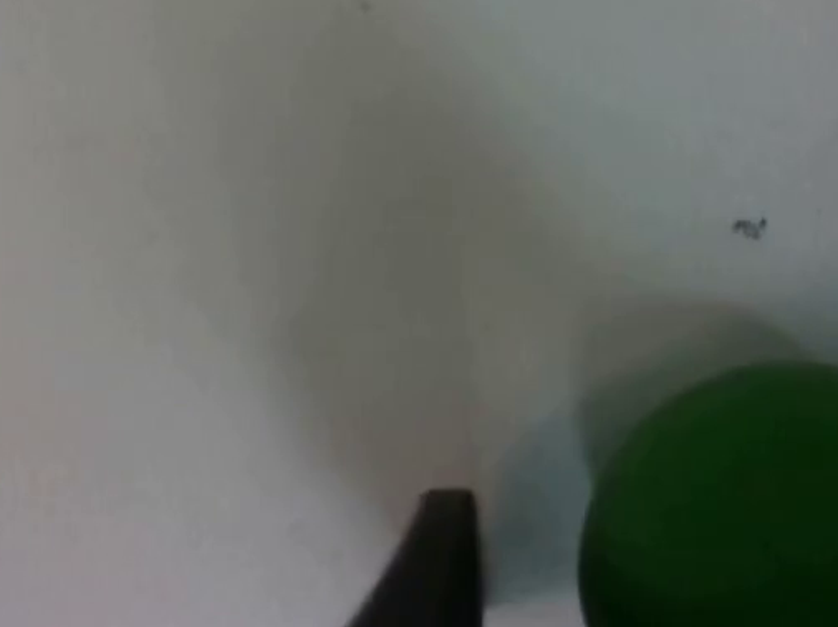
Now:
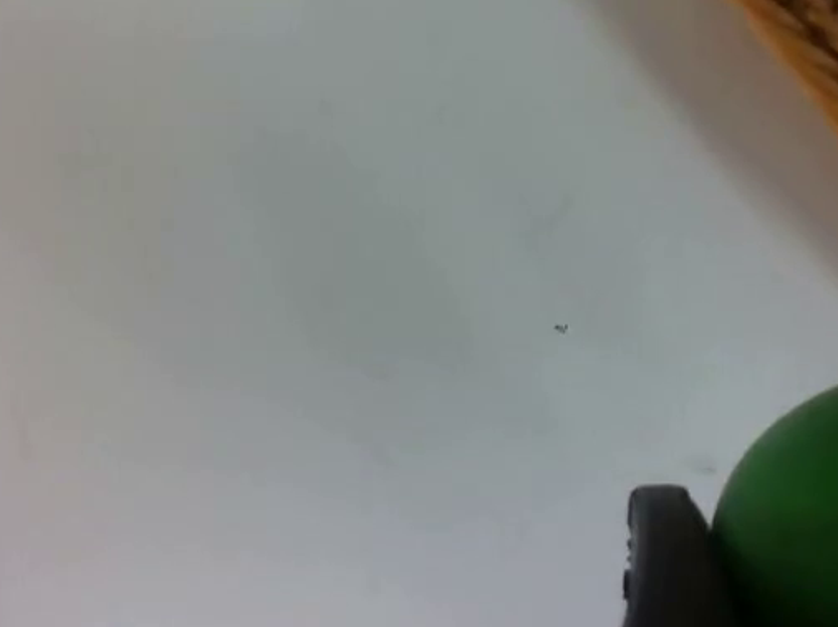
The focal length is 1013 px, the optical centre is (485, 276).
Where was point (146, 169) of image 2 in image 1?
out of view
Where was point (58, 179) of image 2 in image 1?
out of view
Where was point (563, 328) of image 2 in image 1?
[763, 242]
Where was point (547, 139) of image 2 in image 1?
out of view
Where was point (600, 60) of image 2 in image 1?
out of view
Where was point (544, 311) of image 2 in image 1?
[715, 203]
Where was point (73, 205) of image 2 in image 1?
out of view
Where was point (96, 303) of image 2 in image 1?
out of view
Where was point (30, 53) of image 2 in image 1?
out of view
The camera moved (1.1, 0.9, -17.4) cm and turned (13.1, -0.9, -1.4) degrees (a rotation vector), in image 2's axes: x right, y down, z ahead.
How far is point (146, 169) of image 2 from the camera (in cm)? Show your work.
Same point in image 1: out of view, so can't triangulate
Estimated depth ≈ 28.2 cm
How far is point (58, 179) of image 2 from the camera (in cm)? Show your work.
Same point in image 1: out of view, so can't triangulate
Estimated depth ≈ 28.0 cm
